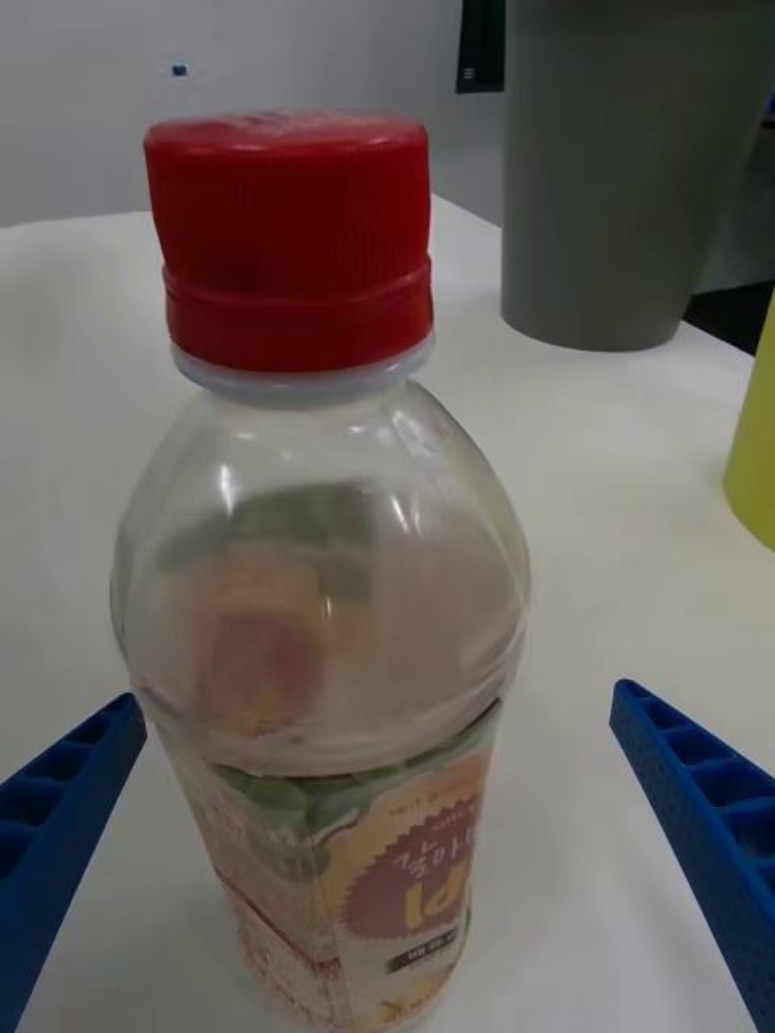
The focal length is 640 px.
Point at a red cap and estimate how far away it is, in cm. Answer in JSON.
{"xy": [286, 242], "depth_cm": 5.9}
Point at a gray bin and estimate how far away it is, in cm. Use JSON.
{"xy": [622, 155], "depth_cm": 42.4}
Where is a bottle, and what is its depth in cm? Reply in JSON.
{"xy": [326, 618], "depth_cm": 7.8}
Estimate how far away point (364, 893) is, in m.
0.113
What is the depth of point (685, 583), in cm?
31.2
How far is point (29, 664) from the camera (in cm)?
26.8
